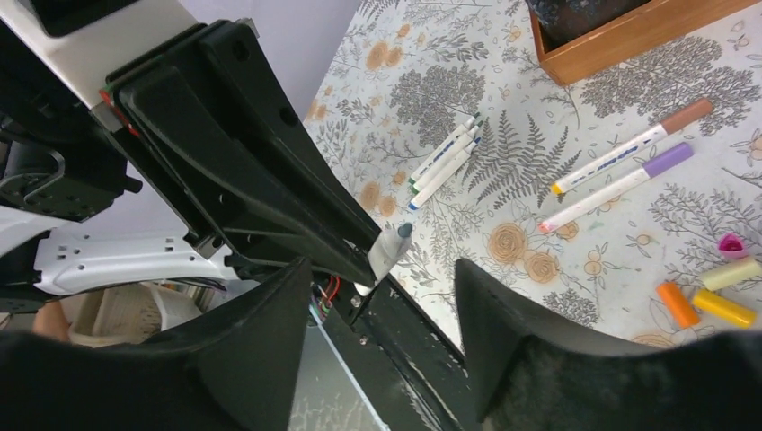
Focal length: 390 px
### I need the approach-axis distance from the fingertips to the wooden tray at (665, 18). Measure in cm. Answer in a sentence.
The forward distance from the fingertips along the gripper's axis to the wooden tray at (665, 18) is 21.6 cm.

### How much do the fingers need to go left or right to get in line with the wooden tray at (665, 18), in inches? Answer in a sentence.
The lateral move that lines the hand up with the wooden tray at (665, 18) is 8.2 in right.

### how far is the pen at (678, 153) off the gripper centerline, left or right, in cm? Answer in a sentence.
The off-center distance of the pen at (678, 153) from the gripper centerline is 21.5 cm right.

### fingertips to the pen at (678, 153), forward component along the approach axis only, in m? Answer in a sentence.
The gripper's remaining advance to be level with the pen at (678, 153) is 0.136 m.

